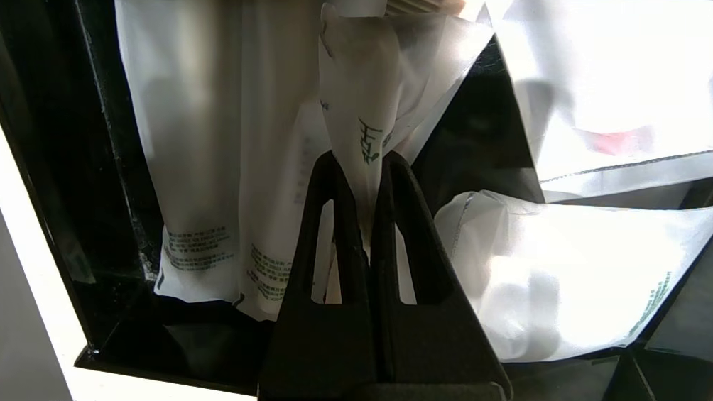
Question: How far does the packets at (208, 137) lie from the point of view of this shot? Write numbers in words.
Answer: fourteen centimetres

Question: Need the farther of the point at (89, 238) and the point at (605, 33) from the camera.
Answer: the point at (89, 238)

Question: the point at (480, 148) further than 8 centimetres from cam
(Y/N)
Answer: Y

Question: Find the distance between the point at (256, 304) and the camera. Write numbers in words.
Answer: sixteen centimetres

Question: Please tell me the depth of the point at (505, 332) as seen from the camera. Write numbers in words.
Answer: fifteen centimetres

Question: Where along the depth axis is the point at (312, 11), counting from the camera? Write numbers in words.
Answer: eleven centimetres

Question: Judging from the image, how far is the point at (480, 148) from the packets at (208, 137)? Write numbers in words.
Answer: eight centimetres

